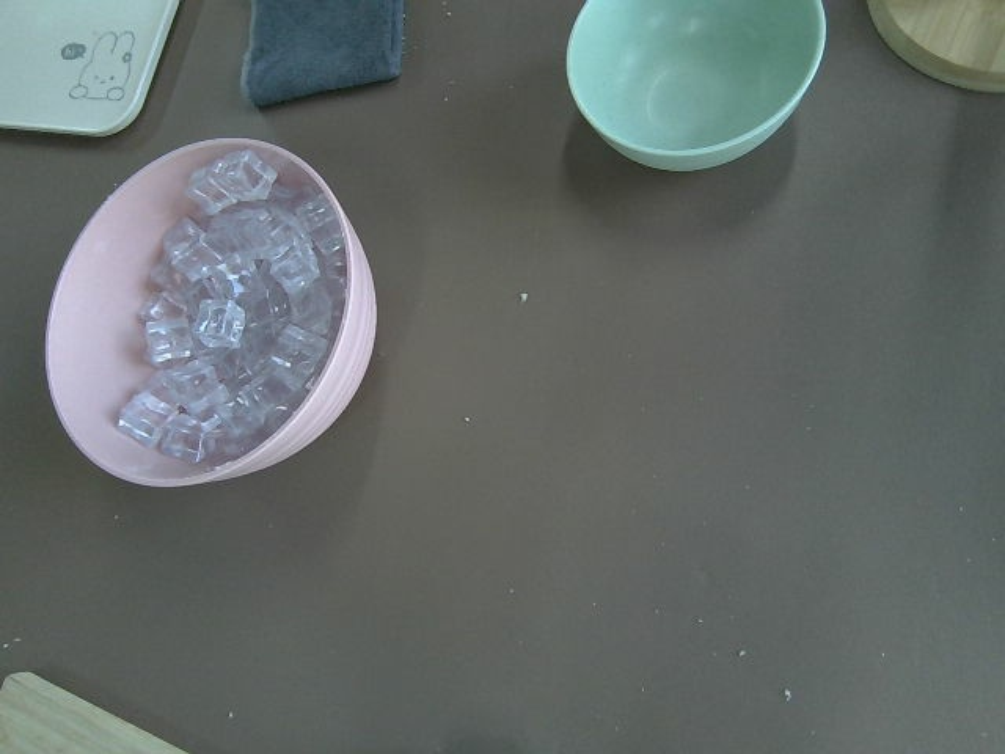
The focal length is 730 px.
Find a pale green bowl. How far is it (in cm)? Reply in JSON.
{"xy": [682, 82], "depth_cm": 43.2}
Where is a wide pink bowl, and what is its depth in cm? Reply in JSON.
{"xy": [96, 365], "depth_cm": 44.0}
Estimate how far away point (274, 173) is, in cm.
41.9
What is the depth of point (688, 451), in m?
0.394
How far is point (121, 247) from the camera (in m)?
0.449
